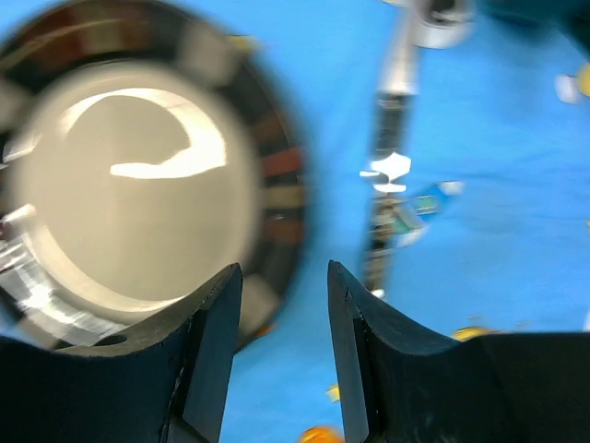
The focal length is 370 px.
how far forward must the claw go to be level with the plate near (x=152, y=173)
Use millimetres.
83 millimetres

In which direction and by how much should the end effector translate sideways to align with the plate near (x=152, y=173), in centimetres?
left by 8.1 centimetres

